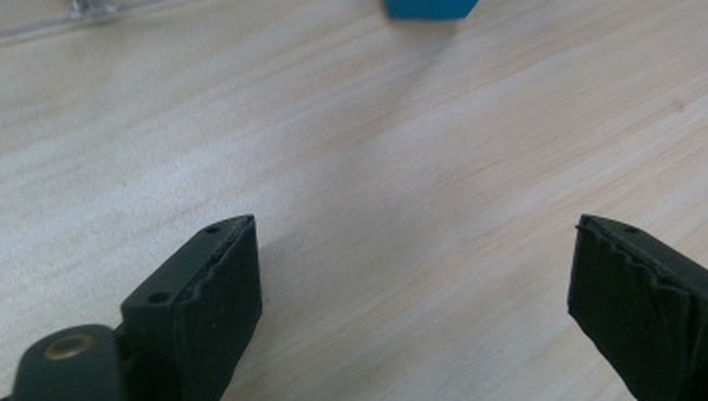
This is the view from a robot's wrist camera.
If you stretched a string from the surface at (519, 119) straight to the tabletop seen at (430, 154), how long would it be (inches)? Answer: 1.5 inches
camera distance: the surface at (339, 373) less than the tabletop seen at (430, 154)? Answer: Yes
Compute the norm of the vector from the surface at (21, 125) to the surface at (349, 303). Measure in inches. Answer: 3.7 inches
